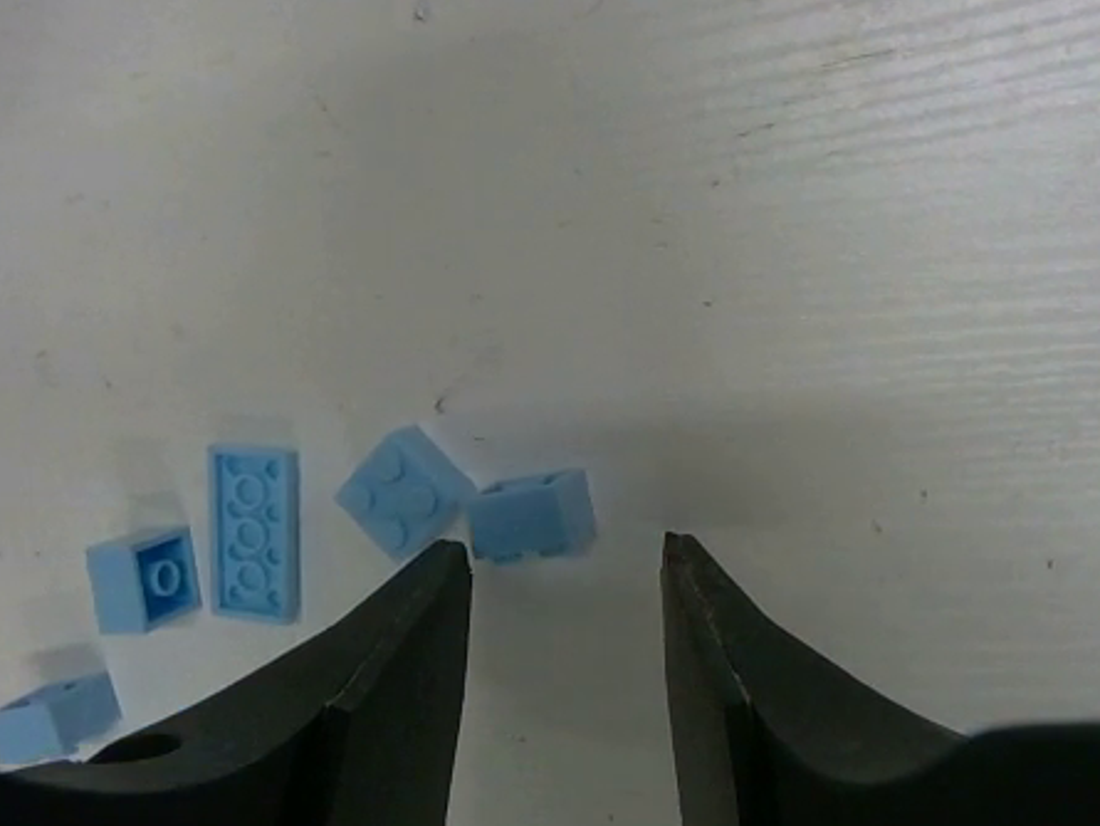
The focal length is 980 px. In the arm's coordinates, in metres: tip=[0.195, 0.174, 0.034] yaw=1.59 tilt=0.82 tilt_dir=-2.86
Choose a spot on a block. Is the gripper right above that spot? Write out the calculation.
Block: pixel (250, 478)
Where the gripper would land: (584, 546)
Error right in the image: about -0.061 m
Error up in the image: about 0.009 m
Image right, in the arm's axes = (cos(yaw), sin(yaw)) = (cos(1.59), sin(1.59)) = (-0.019, 1.000)
Image up, in the arm's axes = (-sin(yaw), cos(yaw)) = (-1.000, -0.019)
Move = error right * image right + error up * image up = -0.061 * (-0.019, 1.000) + 0.009 * (-1.000, -0.019) = (-0.008, -0.061) m
Target = tip + move = (0.195, 0.174) + (-0.008, -0.061) = (0.187, 0.113) m
Length of the move = sqrt((-0.008)^2 + (-0.061)^2) = 0.062 m
Lined up (within 0.02 m)? 0.062 >= 0.02, so no
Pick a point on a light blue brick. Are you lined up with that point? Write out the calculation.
Light blue brick: pixel (139, 574)
Where the gripper would land: (584, 546)
Error right in the image: about -0.079 m
Error up in the image: about -0.007 m
Image right, in the arm's axes = (cos(yaw), sin(yaw)) = (cos(1.59), sin(1.59)) = (-0.019, 1.000)
Image up, in the arm's axes = (-sin(yaw), cos(yaw)) = (-1.000, -0.019)
Move = error right * image right + error up * image up = -0.079 * (-0.019, 1.000) + (-0.007) * (-1.000, -0.019) = (0.009, -0.079) m
Target = tip + move = (0.195, 0.174) + (0.009, -0.079) = (0.204, 0.095) m
Length of the move = sqrt(0.009^2 + (-0.079)^2) = 0.080 m
Lined up (within 0.02 m)? 0.080 >= 0.02, so no
